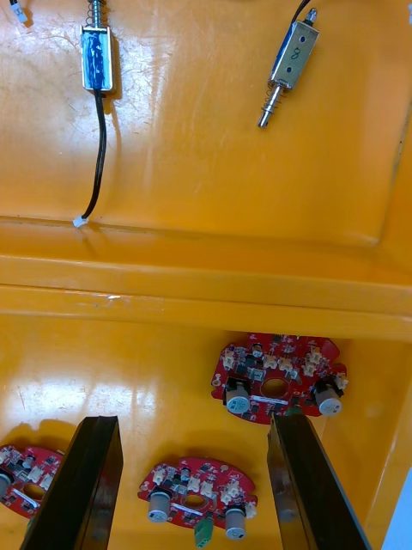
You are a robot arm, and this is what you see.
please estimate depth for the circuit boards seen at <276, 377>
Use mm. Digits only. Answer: 236
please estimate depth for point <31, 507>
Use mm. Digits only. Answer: 274
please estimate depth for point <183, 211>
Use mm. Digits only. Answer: 213
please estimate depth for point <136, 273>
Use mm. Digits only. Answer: 157
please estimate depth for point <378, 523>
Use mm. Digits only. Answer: 206
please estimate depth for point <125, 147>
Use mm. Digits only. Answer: 201
